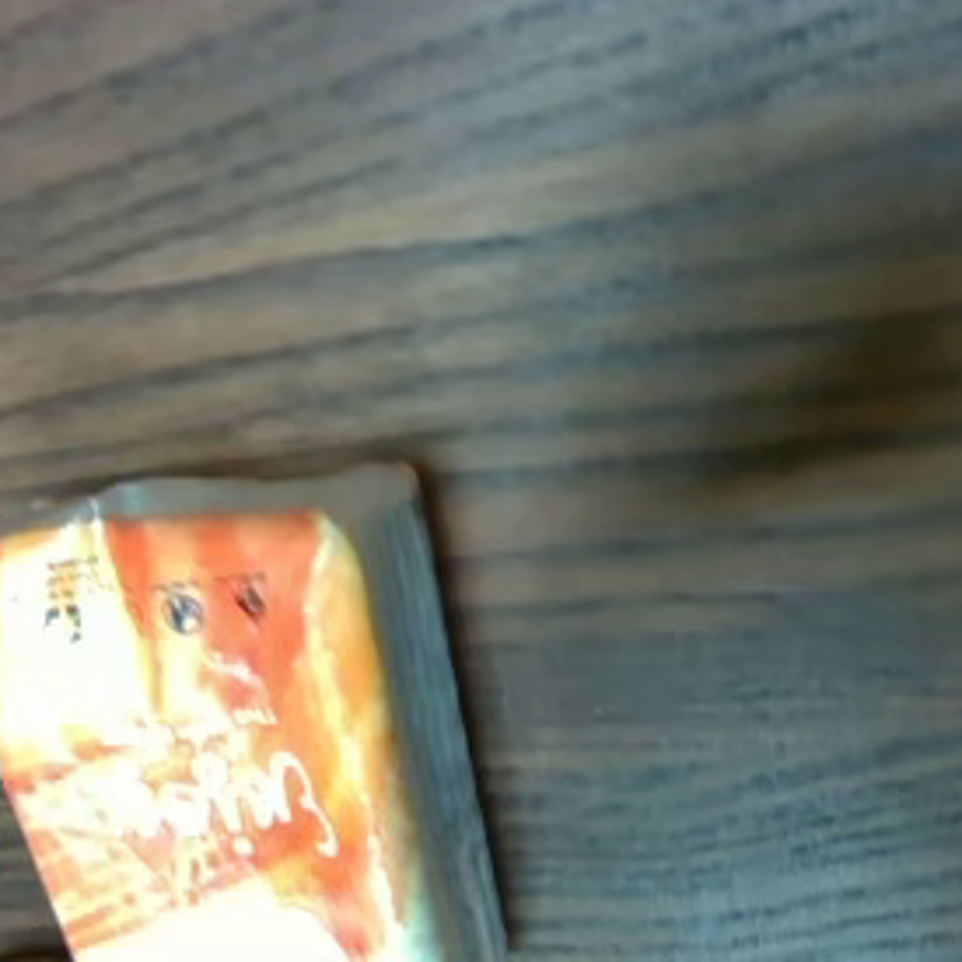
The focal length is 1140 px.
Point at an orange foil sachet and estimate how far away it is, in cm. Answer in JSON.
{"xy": [201, 631], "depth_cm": 12.0}
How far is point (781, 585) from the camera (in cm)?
13.2
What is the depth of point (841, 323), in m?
0.121
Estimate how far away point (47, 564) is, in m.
0.122
